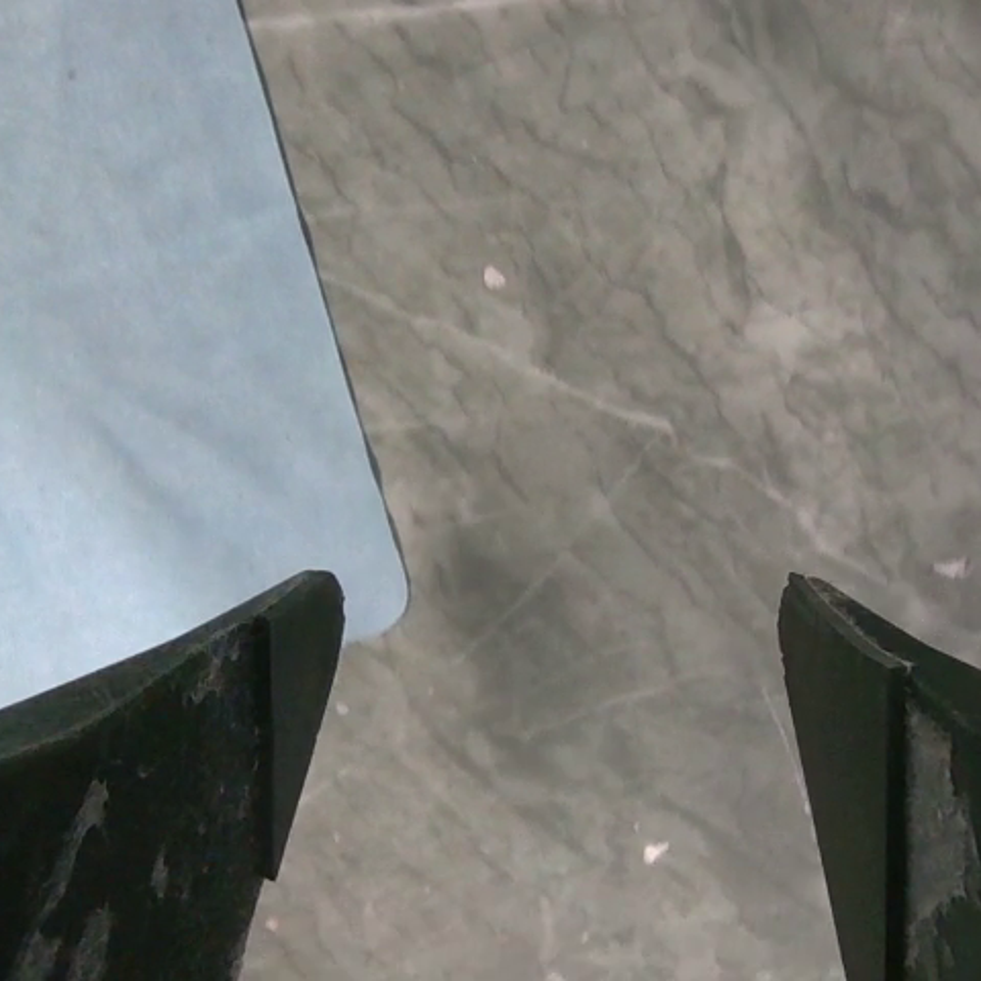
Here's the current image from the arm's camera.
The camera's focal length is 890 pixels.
Prompt: Tell me the distance between the camera and the square light-blue cloth at x=37, y=440.
a) 17 cm b) 10 cm
Response: a) 17 cm

Prompt: how far left or right do the fingers have to go to be in line with the square light-blue cloth at x=37, y=440
a) 10 cm left b) 10 cm right
Response: a) 10 cm left

